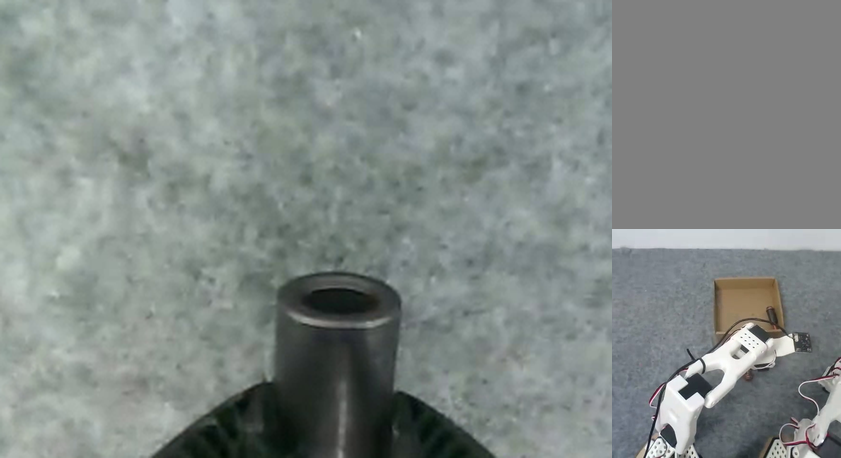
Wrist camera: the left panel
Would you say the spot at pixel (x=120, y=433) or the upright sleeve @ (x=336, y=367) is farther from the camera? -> spot at pixel (x=120, y=433)
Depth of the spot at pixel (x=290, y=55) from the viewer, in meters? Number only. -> 0.130
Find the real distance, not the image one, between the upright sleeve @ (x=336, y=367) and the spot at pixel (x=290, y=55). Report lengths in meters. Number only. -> 0.053
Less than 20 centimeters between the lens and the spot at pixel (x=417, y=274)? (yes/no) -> Yes.
